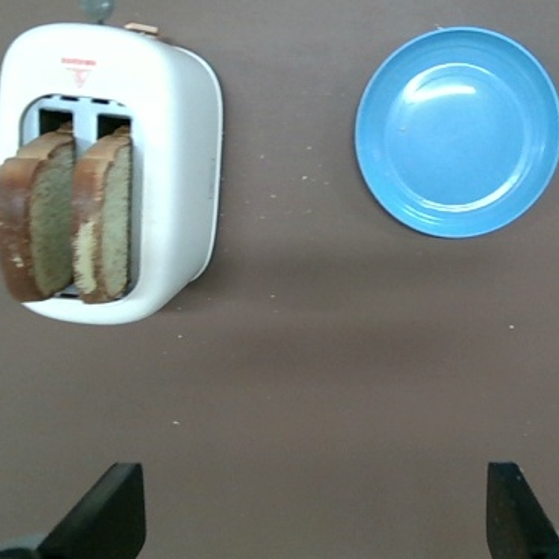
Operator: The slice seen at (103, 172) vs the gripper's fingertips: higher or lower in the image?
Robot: higher
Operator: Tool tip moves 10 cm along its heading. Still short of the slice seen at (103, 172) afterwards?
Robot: yes
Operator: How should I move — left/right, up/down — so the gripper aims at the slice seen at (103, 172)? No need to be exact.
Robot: left by 15 cm, then up by 10 cm
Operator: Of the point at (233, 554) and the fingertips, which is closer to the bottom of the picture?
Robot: the point at (233, 554)
